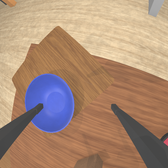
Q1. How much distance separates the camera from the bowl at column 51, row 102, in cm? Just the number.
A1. 35.2

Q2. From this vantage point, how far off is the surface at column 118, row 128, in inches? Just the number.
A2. 11.7

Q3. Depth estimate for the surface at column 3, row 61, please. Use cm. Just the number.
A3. 137.2

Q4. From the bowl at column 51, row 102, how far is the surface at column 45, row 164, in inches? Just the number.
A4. 11.9

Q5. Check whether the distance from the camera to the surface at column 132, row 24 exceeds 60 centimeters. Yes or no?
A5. Yes.

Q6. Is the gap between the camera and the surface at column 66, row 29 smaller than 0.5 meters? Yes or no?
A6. No.

